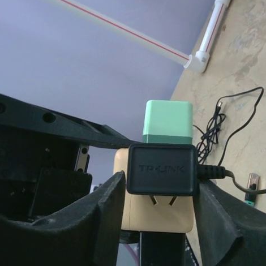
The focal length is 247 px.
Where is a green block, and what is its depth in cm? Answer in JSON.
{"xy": [168, 119], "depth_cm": 20.3}
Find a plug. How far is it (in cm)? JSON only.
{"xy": [162, 170], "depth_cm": 12.0}
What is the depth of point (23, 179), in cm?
19.4
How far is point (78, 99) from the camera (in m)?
0.695
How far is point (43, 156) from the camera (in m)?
0.206
